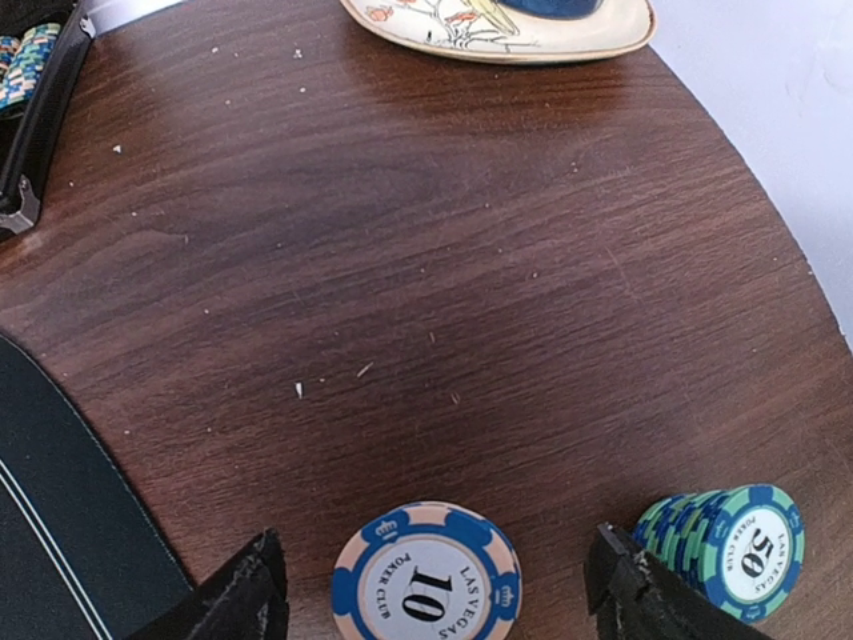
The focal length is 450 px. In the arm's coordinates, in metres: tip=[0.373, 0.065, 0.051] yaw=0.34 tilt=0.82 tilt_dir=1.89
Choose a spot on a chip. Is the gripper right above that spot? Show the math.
Chip: at (431, 572)
Where the gripper would land: (440, 559)
Gap right in the image ≈ -0.003 m
Gap up in the image ≈ -0.001 m
Image right, in the arm's axes = (cos(yaw), sin(yaw)) = (cos(0.34), sin(0.34)) = (0.943, 0.333)
Image up, in the arm's axes = (-sin(yaw), cos(yaw)) = (-0.333, 0.943)
Move = gap right × image right + gap up × image up = -0.003 × (0.943, 0.333) + (-0.001) × (-0.333, 0.943) = (-0.002, -0.002) m
New position = tip + move = (0.373, 0.065) + (-0.002, -0.002) = (0.371, 0.063) m
Length of the move = √((-0.002)² + (-0.002)²) = 0.003 m
Lined up (within 0.02 m)? 0.003 < 0.02, so yes
